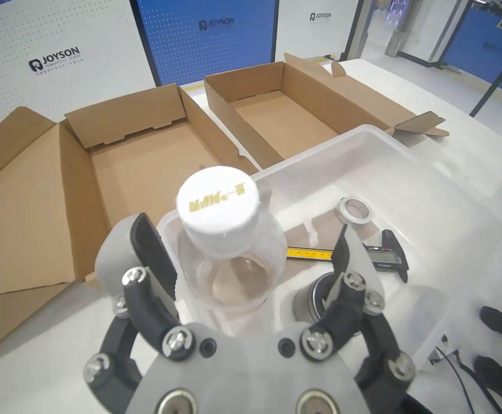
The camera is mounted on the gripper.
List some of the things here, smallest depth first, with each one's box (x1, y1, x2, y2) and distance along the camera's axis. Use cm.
- silver metal ring: [122, 266, 147, 286]; 8.5 cm
- silver metal ring: [292, 272, 333, 324]; 17.3 cm
- open brown cardboard box: [0, 84, 256, 338]; 22.3 cm
- silver metal ring: [335, 197, 373, 227]; 27.3 cm
- open brown cardboard box: [205, 54, 449, 168]; 43.5 cm

